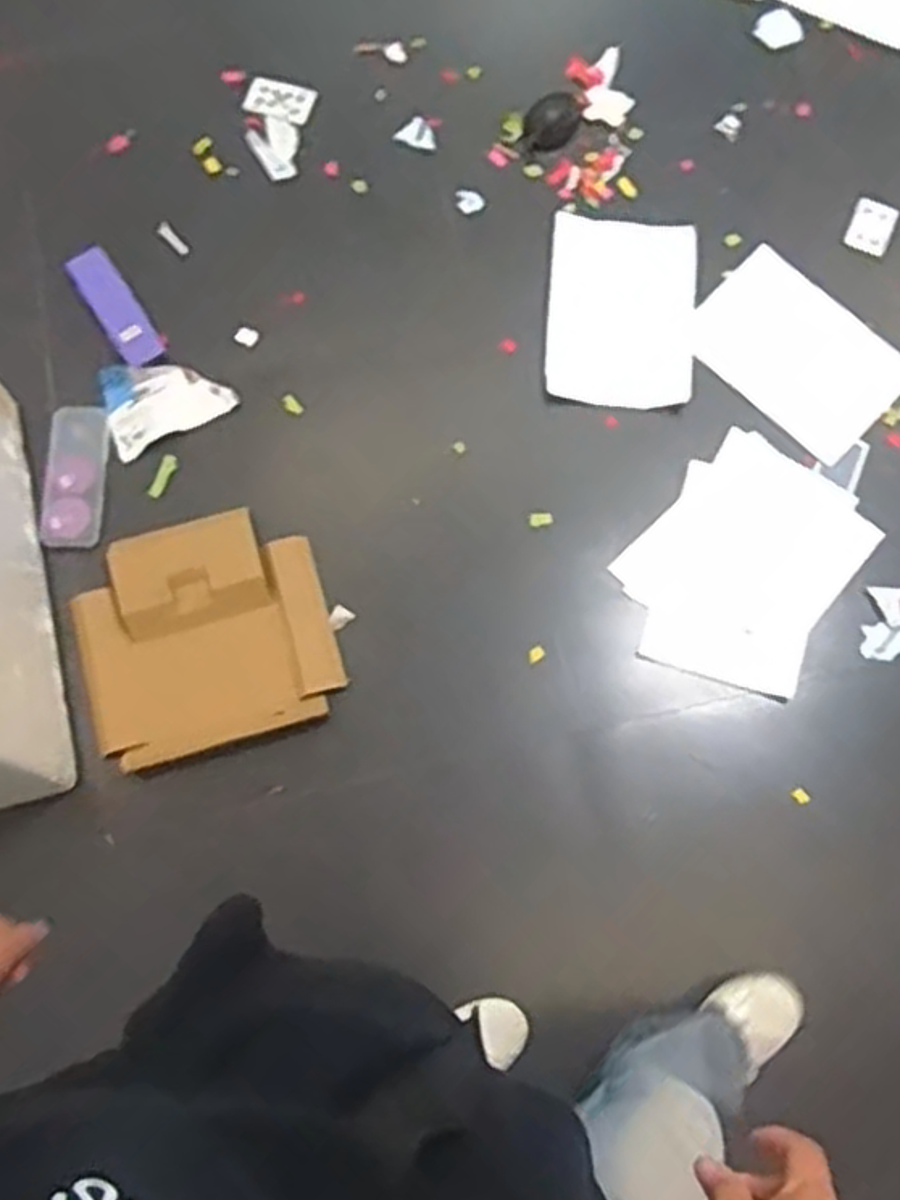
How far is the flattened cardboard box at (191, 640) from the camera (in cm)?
136.0
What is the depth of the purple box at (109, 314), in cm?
147.6
